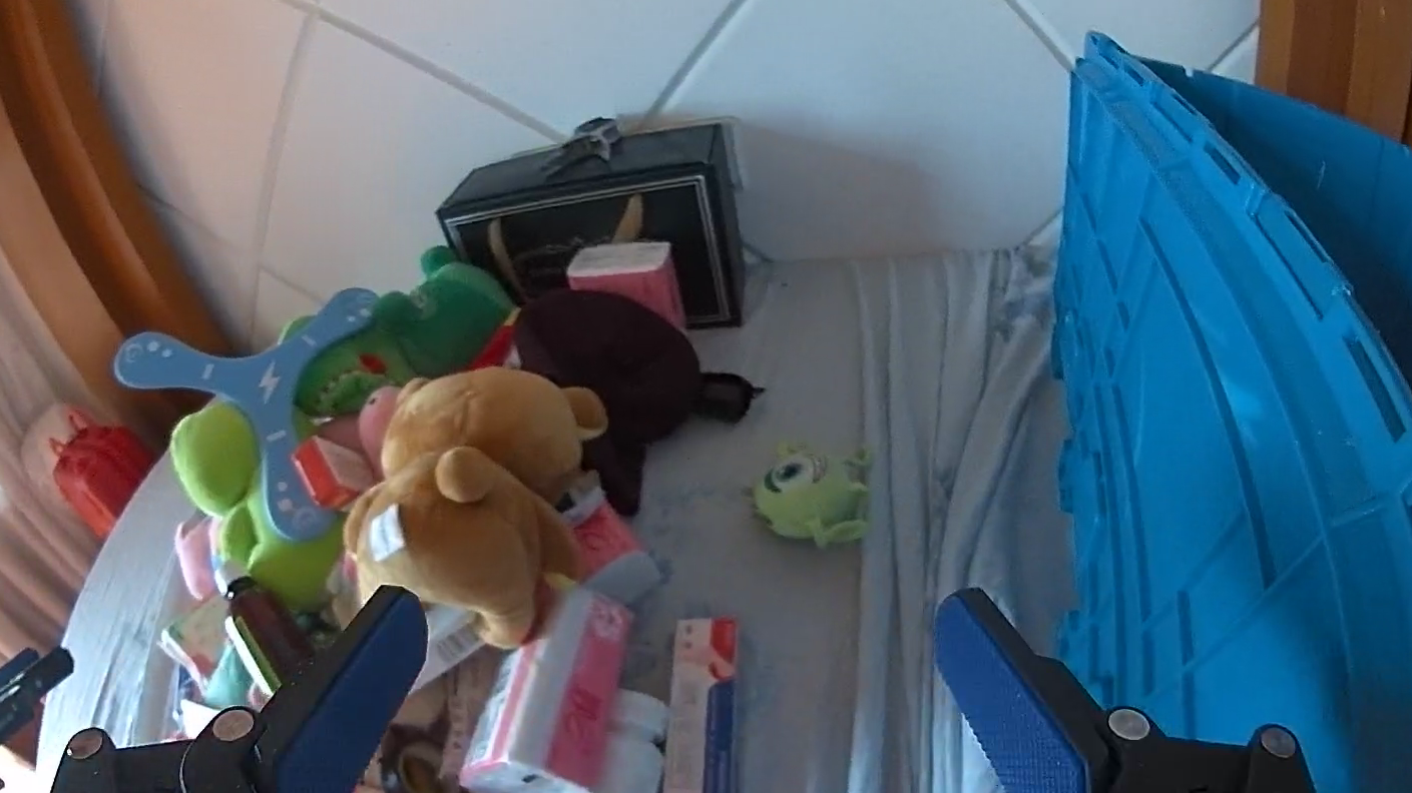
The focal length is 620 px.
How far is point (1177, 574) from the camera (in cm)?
14.3
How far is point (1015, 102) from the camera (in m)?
0.52
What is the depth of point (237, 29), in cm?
48.3
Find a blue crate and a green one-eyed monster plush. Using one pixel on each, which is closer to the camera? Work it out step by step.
Blue crate: at (1197, 457), depth ≈ 14.2 cm
Green one-eyed monster plush: at (813, 498), depth ≈ 40.6 cm
Compare the depths: 14.2 < 40.6
Closer: blue crate
